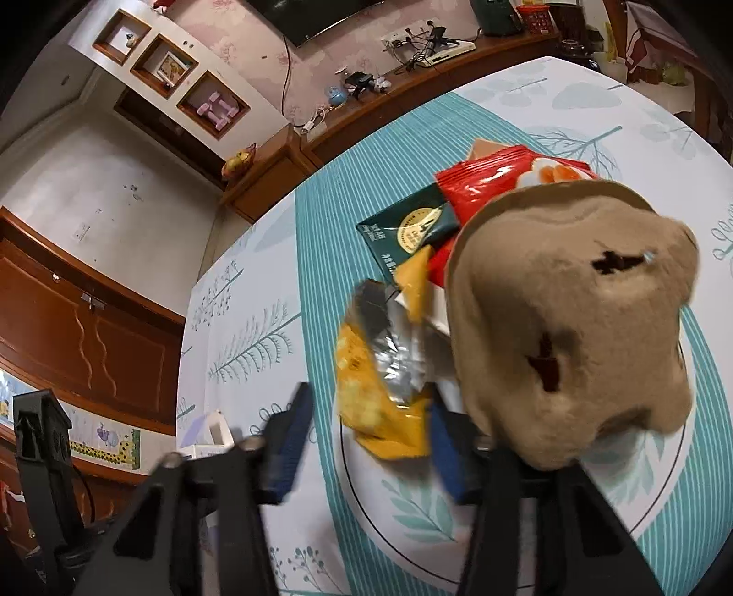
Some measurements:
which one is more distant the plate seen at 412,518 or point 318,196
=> Point 318,196.
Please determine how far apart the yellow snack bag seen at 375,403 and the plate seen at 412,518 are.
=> 65 mm.
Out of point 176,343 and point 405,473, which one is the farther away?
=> Point 176,343.
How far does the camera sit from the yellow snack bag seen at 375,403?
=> 114 mm.
